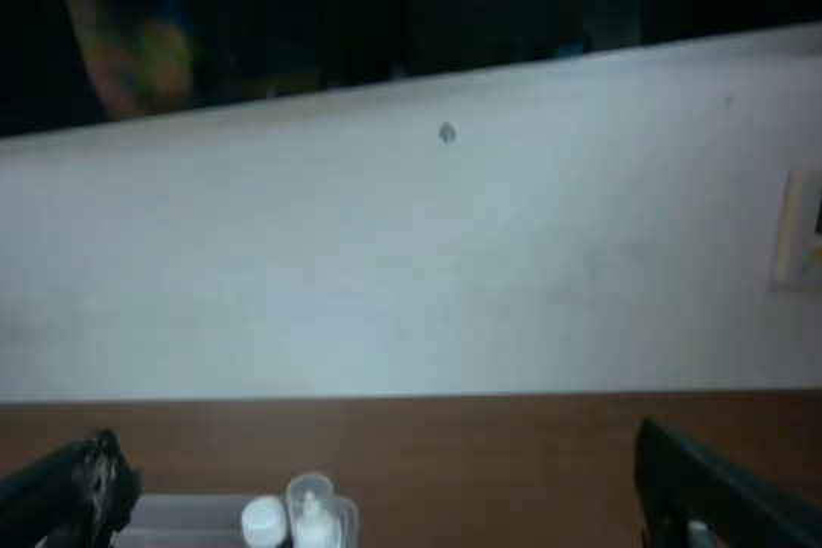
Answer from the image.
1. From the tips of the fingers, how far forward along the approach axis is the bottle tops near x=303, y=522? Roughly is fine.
approximately 16 centimeters
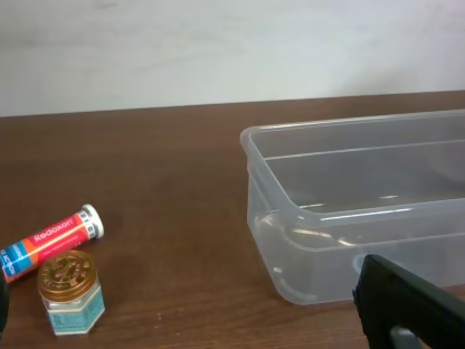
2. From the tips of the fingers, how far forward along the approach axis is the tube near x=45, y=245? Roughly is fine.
approximately 17 centimeters
